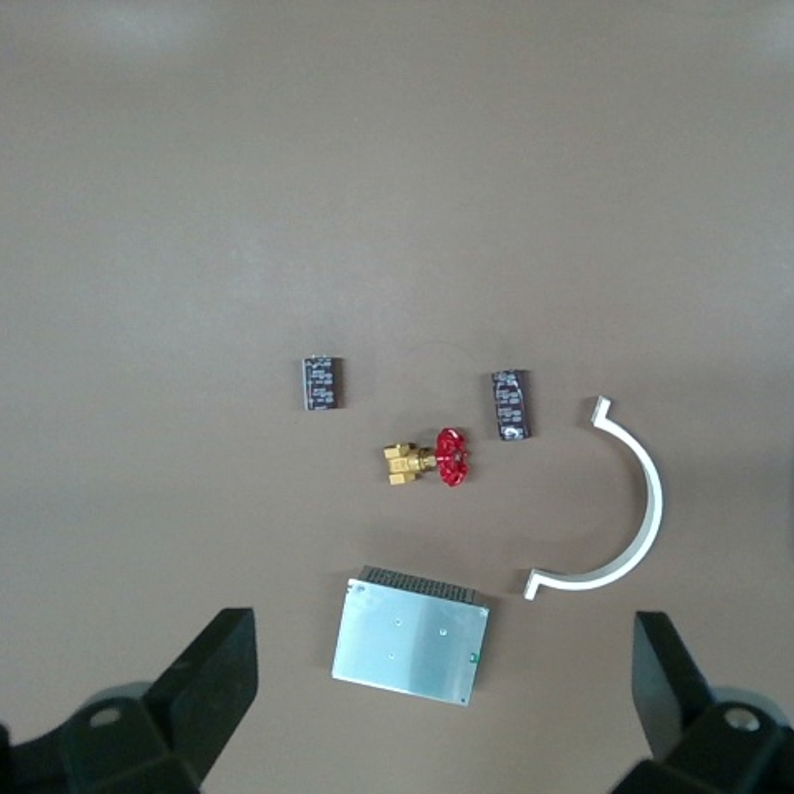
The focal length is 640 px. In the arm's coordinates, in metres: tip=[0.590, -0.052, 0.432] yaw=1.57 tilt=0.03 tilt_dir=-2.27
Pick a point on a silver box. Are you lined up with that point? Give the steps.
Silver box: at (411, 629)
Going straight down, the gripper lands at: (484, 438)
Offset right in the image ≈ -0.070 m
Offset up in the image ≈ -0.169 m
Image right, in the arm's axes = (cos(yaw), sin(yaw)) = (cos(1.57), sin(1.57)) = (0.001, 1.000)
Image up, in the arm's axes = (-sin(yaw), cos(yaw)) = (-1.000, 0.001)
Move = offset right * image right + offset up * image up = -0.070 * (0.001, 1.000) + (-0.169) * (-1.000, 0.001) = (0.169, -0.070) m
Goal = tip + move = (0.590, -0.052) + (0.169, -0.070) = (0.759, -0.122) m
Length of the move = sqrt(0.169^2 + (-0.070)^2) = 0.183 m
Lined up (within 0.02 m)? 0.183 >= 0.02, so no
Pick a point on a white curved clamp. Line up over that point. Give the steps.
White curved clamp: at (624, 563)
Going straight down, the gripper lands at: (484, 438)
Offset right in the image ≈ 0.125 m
Offset up in the image ≈ -0.115 m
Image right, in the arm's axes = (cos(yaw), sin(yaw)) = (cos(1.57), sin(1.57)) = (0.001, 1.000)
Image up, in the arm's axes = (-sin(yaw), cos(yaw)) = (-1.000, 0.001)
Move = offset right * image right + offset up * image up = 0.125 * (0.001, 1.000) + (-0.115) * (-1.000, 0.001) = (0.115, 0.125) m
Goal = tip + move = (0.590, -0.052) + (0.115, 0.125) = (0.705, 0.073) m
Length of the move = sqrt(0.115^2 + 0.125^2) = 0.170 m
Lined up before the move (within 0.02 m)? 0.170 >= 0.02, so no
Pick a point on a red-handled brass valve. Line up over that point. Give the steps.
Red-handled brass valve: at (407, 459)
Going straight down, the gripper lands at: (484, 438)
Offset right in the image ≈ -0.069 m
Offset up in the image ≈ -0.015 m
Image right, in the arm's axes = (cos(yaw), sin(yaw)) = (cos(1.57), sin(1.57)) = (0.001, 1.000)
Image up, in the arm's axes = (-sin(yaw), cos(yaw)) = (-1.000, 0.001)
Move = offset right * image right + offset up * image up = -0.069 * (0.001, 1.000) + (-0.015) * (-1.000, 0.001) = (0.015, -0.069) m
Goal = tip + move = (0.590, -0.052) + (0.015, -0.069) = (0.605, -0.121) m
Length of the move = sqrt(0.015^2 + (-0.069)^2) = 0.071 m
Lined up before the move (within 0.02 m)? 0.071 >= 0.02, so no
